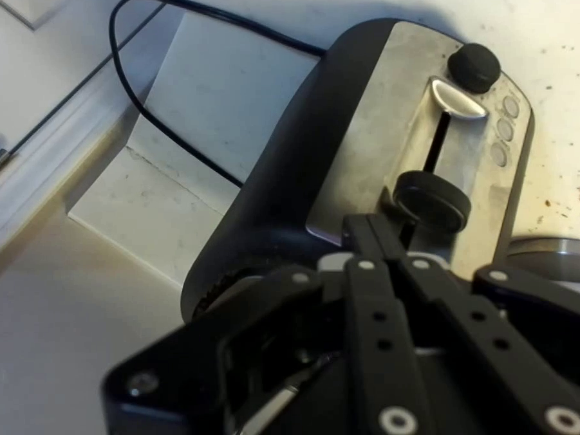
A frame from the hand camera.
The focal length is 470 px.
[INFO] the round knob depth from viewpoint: 25.4 centimetres
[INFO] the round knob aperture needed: 2.7 centimetres
